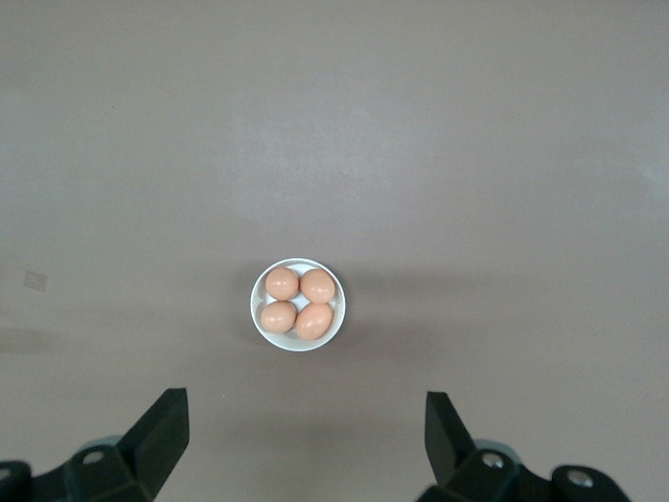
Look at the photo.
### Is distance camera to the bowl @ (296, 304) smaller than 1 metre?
Yes.

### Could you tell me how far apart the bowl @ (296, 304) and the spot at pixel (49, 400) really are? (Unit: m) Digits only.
0.385

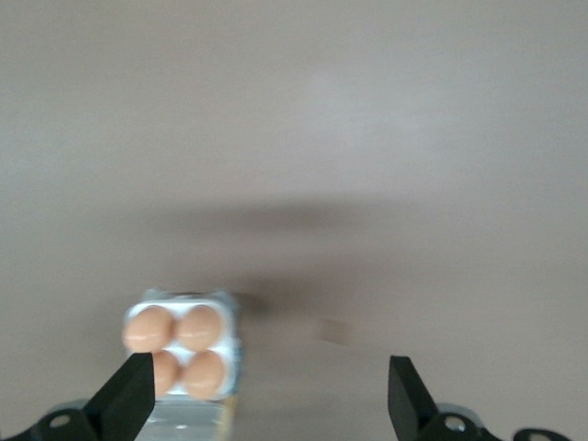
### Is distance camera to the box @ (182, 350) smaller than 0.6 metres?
Yes.

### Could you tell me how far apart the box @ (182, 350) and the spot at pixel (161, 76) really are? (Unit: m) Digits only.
0.268

